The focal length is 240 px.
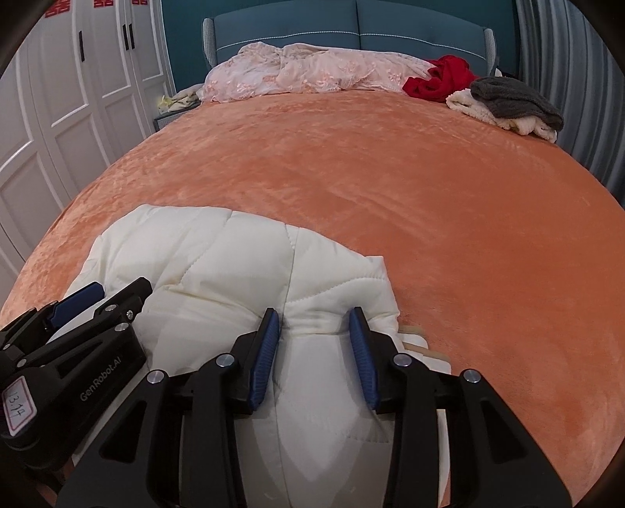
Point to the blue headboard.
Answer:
[351,23]

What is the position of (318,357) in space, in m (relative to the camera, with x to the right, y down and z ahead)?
(0.004, 0.047, 0.102)

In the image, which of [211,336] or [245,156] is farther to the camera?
[245,156]

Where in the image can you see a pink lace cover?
(296, 70)

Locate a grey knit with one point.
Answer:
(512, 97)

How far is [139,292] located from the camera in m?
0.120

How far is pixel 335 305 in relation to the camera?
0.118 m

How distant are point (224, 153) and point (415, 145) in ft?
1.087

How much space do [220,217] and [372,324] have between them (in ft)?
0.354

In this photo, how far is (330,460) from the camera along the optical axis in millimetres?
66

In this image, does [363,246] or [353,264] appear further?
[363,246]

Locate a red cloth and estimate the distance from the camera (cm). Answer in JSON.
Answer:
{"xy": [441, 78], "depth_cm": 72.2}

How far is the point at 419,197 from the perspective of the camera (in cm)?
24.2

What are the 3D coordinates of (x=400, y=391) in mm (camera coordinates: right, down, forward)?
(28, 43, 63)

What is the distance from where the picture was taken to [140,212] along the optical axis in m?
0.175

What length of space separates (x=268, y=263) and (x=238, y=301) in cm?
2.5

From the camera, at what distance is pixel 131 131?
3.396ft

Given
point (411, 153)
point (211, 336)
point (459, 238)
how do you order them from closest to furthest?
point (211, 336), point (459, 238), point (411, 153)

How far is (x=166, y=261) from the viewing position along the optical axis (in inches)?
5.14

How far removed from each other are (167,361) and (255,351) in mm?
50

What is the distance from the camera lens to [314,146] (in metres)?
0.357
